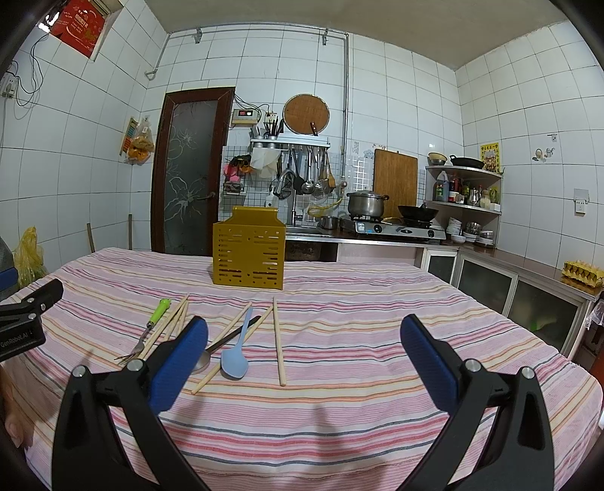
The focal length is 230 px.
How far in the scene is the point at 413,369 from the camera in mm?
226

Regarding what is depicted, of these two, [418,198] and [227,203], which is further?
[418,198]

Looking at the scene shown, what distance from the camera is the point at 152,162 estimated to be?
1.56 m

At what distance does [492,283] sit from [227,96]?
233.1cm

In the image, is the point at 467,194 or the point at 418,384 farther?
the point at 467,194

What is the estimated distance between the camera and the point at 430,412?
154 mm

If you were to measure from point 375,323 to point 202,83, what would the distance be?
2.12 meters

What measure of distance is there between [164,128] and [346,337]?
6.788ft

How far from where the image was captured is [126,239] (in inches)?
62.26

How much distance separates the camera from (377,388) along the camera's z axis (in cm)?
20.1

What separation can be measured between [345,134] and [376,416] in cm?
188.2

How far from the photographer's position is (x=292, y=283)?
0.51 metres

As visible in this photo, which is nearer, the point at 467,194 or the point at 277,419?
the point at 277,419

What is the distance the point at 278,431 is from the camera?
5.75 inches

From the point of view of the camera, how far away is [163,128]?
1516 mm

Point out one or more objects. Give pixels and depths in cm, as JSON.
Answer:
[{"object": "yellow perforated utensil holder", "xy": [248, 255], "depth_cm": 46.4}, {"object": "pot", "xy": [365, 204], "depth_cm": 142.0}, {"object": "dark-handled metal spoon", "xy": [227, 340], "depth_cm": 27.1}, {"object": "green-handled fork", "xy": [151, 325], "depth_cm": 26.9}]

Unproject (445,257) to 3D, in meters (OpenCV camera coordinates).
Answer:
(0.968, 0.060, 1.372)

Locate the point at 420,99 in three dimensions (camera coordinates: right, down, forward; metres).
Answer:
(1.133, -1.439, 1.696)
